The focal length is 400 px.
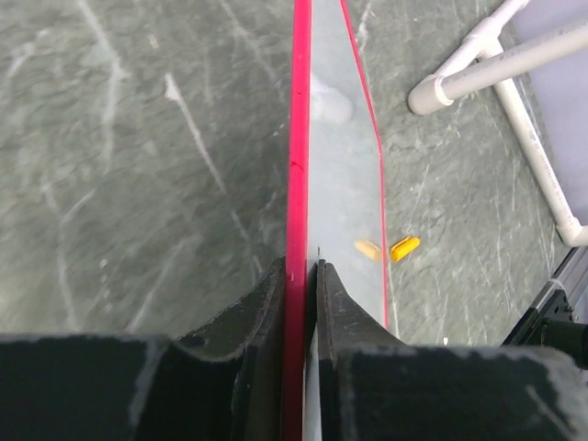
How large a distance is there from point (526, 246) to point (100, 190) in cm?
57.1

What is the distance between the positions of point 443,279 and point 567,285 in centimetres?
33.6

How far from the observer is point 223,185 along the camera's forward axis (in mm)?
324

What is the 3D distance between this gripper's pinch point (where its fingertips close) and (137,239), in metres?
0.177

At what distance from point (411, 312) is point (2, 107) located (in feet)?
1.275

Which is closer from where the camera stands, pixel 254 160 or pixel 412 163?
pixel 254 160

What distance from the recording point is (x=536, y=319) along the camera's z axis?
55.7 cm

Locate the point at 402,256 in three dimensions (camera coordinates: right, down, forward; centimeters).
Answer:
(11.9, 4.0, 42.5)

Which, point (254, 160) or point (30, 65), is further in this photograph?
point (254, 160)

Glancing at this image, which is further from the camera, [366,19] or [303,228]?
[366,19]

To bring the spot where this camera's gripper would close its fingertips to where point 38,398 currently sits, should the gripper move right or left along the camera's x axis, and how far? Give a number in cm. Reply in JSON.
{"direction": "left", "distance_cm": 2.5}

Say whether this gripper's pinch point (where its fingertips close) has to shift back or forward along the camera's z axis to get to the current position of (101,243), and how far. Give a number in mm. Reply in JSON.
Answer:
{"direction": "forward", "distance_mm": 123}

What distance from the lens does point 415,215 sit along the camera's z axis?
1.460 feet

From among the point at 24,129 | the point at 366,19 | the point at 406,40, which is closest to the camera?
the point at 24,129

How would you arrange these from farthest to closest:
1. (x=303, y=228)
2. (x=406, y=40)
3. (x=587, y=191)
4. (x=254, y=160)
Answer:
1. (x=587, y=191)
2. (x=406, y=40)
3. (x=254, y=160)
4. (x=303, y=228)

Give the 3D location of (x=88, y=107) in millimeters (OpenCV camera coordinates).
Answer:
(-138, -76, 277)

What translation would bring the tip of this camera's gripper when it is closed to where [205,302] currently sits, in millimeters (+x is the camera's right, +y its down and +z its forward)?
(-71, 44, 155)

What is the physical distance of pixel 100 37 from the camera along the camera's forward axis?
0.286 metres

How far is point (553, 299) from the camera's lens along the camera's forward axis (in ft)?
1.943

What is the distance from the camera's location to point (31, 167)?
25.6cm

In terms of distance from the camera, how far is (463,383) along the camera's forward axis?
0.031 metres

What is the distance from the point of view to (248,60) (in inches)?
13.72

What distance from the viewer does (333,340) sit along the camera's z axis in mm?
76

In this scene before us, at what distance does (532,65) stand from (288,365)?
364mm

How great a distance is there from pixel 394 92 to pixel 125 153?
0.988 ft

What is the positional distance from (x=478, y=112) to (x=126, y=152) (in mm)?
467

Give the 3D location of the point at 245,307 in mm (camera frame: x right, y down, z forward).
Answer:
(-12, 21, 98)
